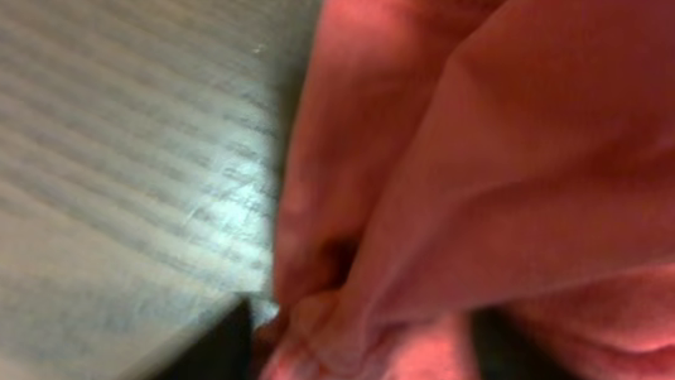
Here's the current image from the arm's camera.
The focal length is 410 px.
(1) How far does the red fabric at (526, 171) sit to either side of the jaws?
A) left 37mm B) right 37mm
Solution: B)
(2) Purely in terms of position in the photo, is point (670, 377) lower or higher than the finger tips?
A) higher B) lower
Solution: B)
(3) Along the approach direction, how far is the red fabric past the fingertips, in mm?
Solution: 11mm.
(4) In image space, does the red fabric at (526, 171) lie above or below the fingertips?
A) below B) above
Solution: B)
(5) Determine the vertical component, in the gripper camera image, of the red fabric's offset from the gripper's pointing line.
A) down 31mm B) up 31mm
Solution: B)
